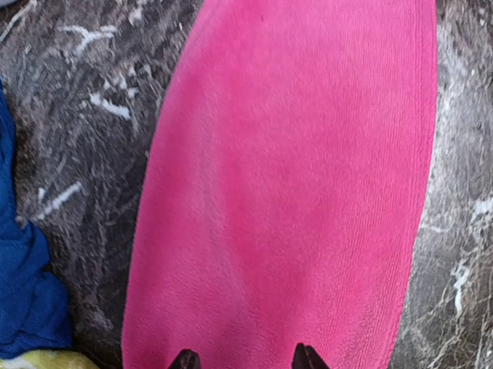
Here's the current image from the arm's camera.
Question: Which vertical edge of the picture, right or left, is furthest from the royal blue towel @ (21, 317)?
Answer: right

Question: Someone sees this photo reflected in a mirror. Which half, right or left, should they look at to find the part of the royal blue towel @ (21, 317)?
Answer: right

